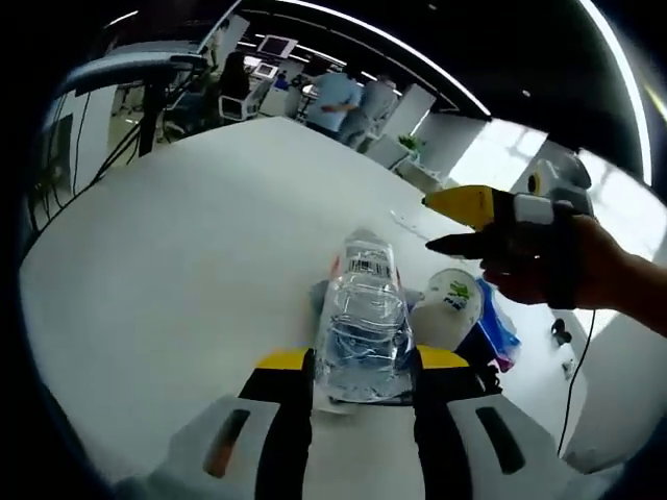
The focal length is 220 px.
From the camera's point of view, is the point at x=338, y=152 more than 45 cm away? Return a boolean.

true

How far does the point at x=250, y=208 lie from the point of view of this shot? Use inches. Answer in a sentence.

Looking through the camera, the point at x=250, y=208 is about 9.2 in away.

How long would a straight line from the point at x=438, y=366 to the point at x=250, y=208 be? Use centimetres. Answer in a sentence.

A string stretched from the point at x=438, y=366 to the point at x=250, y=208 would measure 24.2 cm.

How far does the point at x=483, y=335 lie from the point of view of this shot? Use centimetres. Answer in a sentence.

The point at x=483, y=335 has a depth from the camera of 22.3 cm.

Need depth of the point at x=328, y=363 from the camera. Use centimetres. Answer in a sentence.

The point at x=328, y=363 has a depth from the camera of 11.2 cm.

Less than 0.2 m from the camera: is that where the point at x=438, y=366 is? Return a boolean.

true

